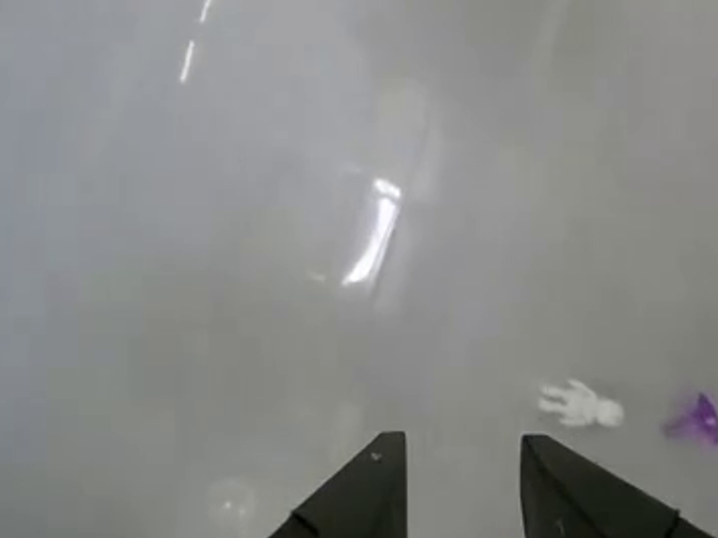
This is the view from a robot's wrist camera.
Looking across the image horizontally, which side of the white trinket at <581, 401> are the gripper fingers on? Answer in JSON.
Answer: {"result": "left"}
Is the gap between the gripper fingertips and the purple trinket at <690, 418> larger than 90 mm, measured in a straight line? Answer in JSON.
Answer: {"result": true}
